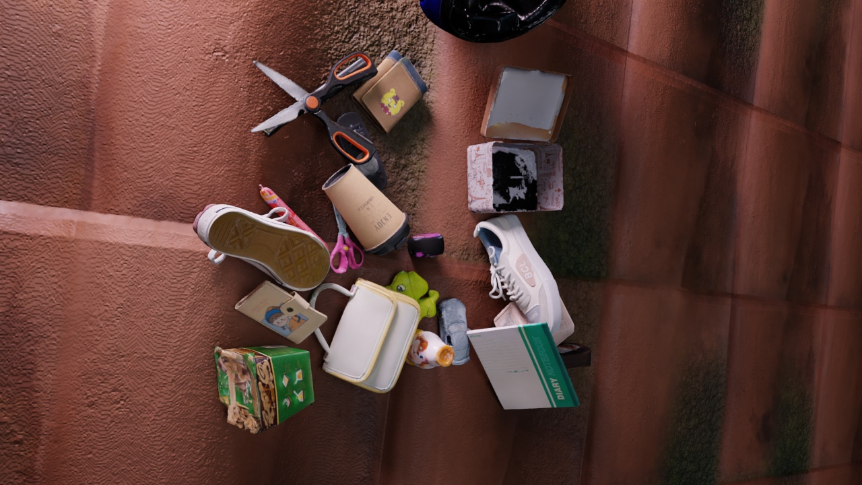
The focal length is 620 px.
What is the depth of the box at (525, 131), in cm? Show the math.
Edges: (522, 68), (513, 212)
True size across the line of sight ≈ 26.5 cm
Size in pixels = √((522 − 513)² + (212 − 68)²) = 144 px
Depth = focal length × true size ÷ size in pixels = 620 × 26.5 ÷ 144 = 114.1 cm
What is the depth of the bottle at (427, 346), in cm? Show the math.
Edges: (411, 344), (453, 359)
True size across the line of sight ≈ 7.6 cm
Size in pixels = √((453 − 411)² + (359 − 344)²) = 45 px
Depth = focal length × true size ÷ size in pixels = 620 × 7.6 ÷ 45 = 104.7 cm
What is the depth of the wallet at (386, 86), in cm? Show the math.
Edges: (413, 66), (369, 113)
True size across the line of sight ≈ 10.8 cm
Size in pixels = √((413 − 369)² + (113 − 66)²) = 64 px
Depth = focal length × true size ÷ size in pixels = 620 × 10.8 ÷ 64 = 104.6 cm
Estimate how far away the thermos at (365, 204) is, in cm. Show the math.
Edges: (342, 167), (397, 249)
True size across the line of sight ≈ 15.7 cm
Size in pixels = √((397 − 342)² + (249 − 167)²) = 99 px
Depth = focal length × true size ÷ size in pixels = 620 × 15.7 ÷ 99 = 98.3 cm
